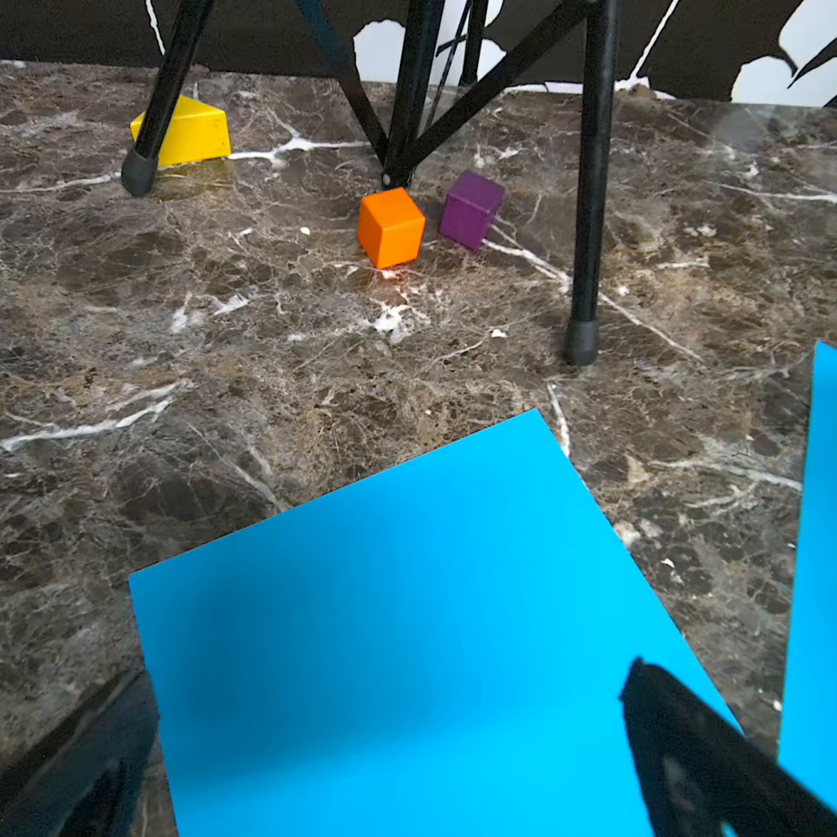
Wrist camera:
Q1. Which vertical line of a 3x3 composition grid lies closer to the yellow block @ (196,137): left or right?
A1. left

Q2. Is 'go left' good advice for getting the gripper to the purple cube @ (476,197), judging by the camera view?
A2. no

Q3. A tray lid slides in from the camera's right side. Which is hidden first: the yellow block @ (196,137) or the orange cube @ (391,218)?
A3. the orange cube

